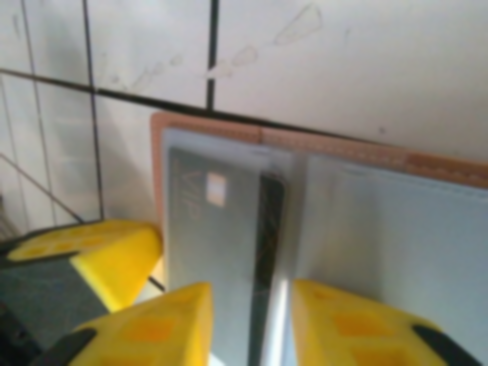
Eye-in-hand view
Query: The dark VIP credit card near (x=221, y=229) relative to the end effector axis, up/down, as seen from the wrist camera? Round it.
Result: 1 cm up.
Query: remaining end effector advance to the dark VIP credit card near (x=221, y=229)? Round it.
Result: About 2 cm.
